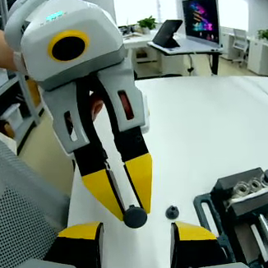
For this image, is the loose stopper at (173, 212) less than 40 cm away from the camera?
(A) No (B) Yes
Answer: B
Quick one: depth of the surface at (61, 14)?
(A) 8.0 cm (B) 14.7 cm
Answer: A
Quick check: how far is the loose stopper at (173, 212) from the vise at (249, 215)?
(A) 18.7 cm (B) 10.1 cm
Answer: B
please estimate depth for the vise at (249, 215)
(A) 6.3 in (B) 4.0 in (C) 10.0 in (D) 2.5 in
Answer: A
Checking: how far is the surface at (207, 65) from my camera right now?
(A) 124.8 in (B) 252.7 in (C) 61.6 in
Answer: A
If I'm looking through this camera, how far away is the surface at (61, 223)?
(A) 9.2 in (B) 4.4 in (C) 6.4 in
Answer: A
